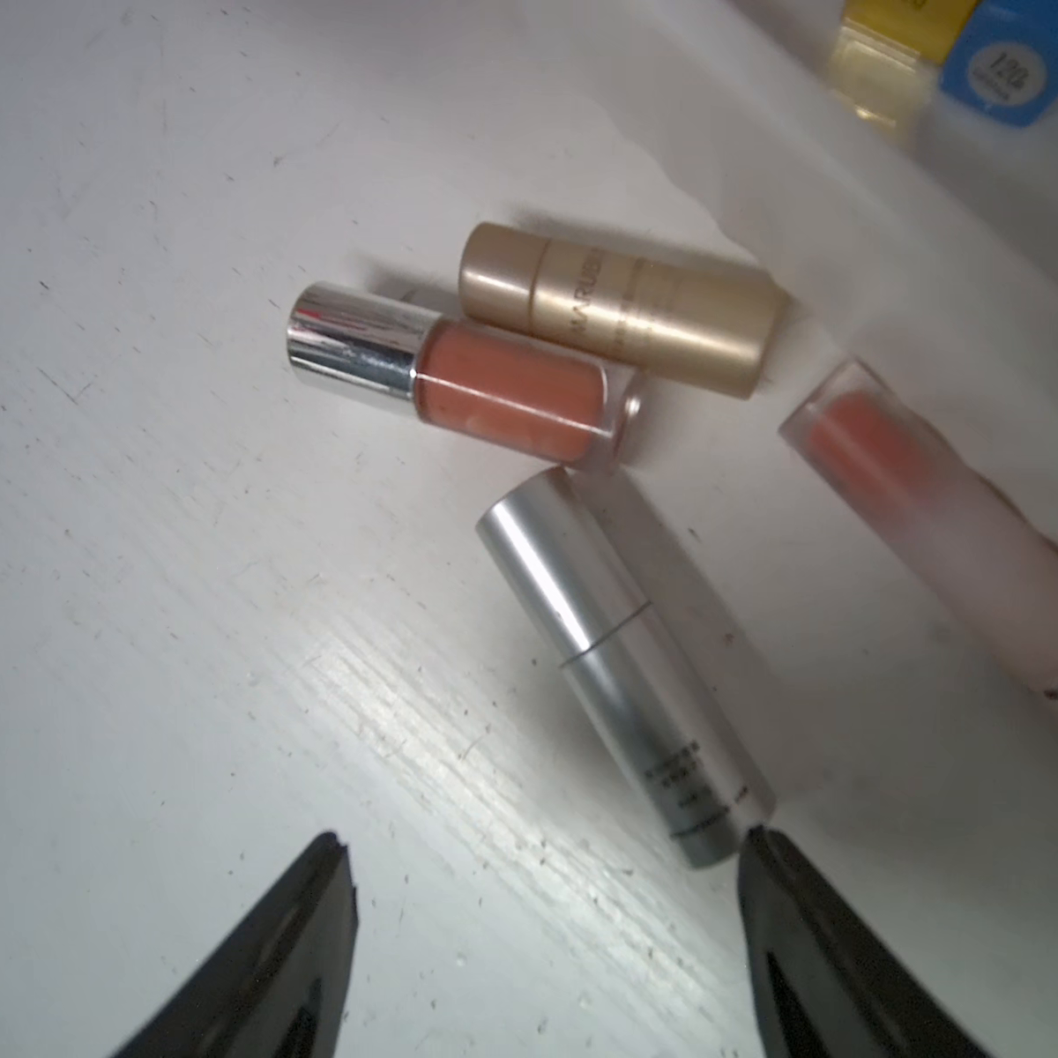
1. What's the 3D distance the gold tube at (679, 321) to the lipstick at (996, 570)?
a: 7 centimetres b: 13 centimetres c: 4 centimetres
a
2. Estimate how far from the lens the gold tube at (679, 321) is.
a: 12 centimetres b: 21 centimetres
a
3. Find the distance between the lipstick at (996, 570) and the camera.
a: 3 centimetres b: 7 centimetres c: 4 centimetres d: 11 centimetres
d
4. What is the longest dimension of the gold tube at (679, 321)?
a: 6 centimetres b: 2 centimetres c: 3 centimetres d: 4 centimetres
a
